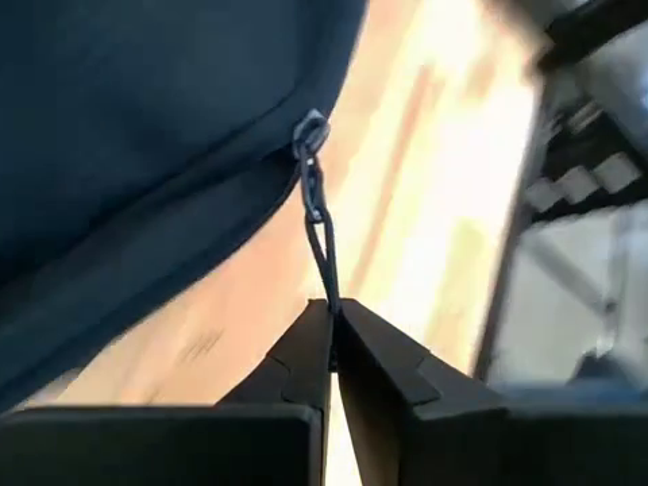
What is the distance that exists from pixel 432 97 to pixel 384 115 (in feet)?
0.188

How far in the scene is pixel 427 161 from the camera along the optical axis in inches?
12.57

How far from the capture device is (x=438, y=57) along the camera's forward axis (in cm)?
34.9

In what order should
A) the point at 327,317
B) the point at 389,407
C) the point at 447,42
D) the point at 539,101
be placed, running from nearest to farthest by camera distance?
the point at 389,407 < the point at 327,317 < the point at 447,42 < the point at 539,101

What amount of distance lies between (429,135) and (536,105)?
0.529ft

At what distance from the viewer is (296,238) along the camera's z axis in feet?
0.802

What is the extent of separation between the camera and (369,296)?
266 mm

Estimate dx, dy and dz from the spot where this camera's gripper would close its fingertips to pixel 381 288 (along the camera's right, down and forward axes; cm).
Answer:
(3.2, 0.8, 16.4)

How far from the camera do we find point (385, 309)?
27.1 cm

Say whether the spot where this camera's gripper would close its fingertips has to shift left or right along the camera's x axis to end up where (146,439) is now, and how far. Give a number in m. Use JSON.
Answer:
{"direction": "left", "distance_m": 0.017}

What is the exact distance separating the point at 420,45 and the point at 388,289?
0.195 metres

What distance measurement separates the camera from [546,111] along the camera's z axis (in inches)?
16.91

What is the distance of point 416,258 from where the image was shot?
295mm

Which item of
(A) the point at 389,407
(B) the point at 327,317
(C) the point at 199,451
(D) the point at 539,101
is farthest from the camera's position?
(D) the point at 539,101

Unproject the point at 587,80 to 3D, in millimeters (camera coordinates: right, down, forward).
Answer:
(256, -158, 439)

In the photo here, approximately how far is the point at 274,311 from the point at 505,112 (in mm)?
285

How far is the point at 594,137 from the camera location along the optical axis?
0.481m

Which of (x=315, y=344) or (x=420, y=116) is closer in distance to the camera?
(x=315, y=344)

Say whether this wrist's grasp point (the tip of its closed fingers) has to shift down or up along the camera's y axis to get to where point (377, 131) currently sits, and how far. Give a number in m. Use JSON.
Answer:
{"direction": "up", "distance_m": 0.095}

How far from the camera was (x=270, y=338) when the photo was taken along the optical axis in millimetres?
225

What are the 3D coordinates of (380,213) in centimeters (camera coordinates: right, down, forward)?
(3.5, -1.9, 28.4)

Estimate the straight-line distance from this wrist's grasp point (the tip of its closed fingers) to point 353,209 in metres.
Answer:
0.168

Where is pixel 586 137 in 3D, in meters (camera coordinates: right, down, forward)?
(0.281, -0.114, 0.485)

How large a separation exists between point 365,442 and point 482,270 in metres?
0.276

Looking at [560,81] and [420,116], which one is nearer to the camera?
[420,116]

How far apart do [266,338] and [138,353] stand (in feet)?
0.209

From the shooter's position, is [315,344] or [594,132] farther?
[594,132]
